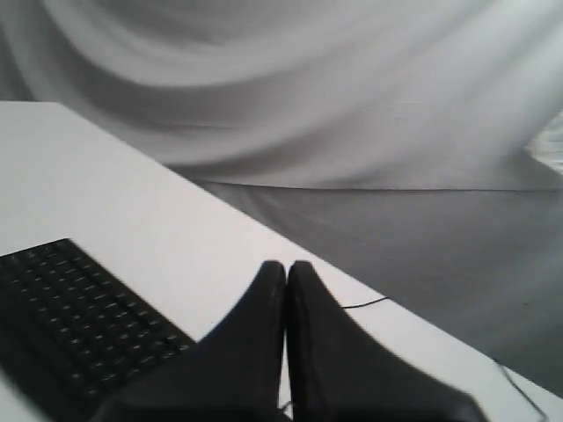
For the next grasp on the keyboard located at (81, 336), shift left or shift right?
left
What is the depth value of the keyboard located at (81, 336)? In inches, please. Digits only.
16.6
Say whether I should move up or down, in my camera's view, to point at the keyboard located at (81, 336).
down
